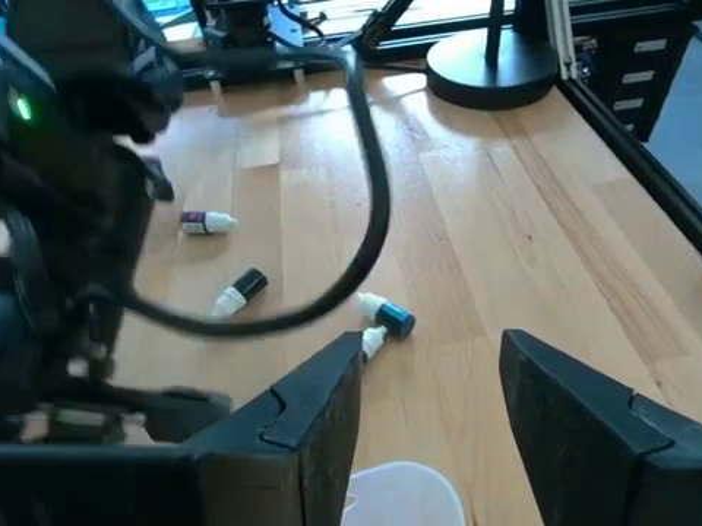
the surface at (293, 249) distance from the surface at (579, 148): 30.5 cm
depth to the surface at (610, 309): 33.5 cm
the surface at (157, 224) to the surface at (610, 309) straight line: 39.4 cm
shallower of the surface at (606, 70) and the surface at (293, 249): The surface at (293, 249)
depth of the surface at (404, 288): 36.8 cm
distance from camera to the surface at (157, 224): 45.1 cm
distance between the surface at (419, 91) and the surface at (606, 70): 30.6 cm
the surface at (419, 91) camera distance: 57.8 cm
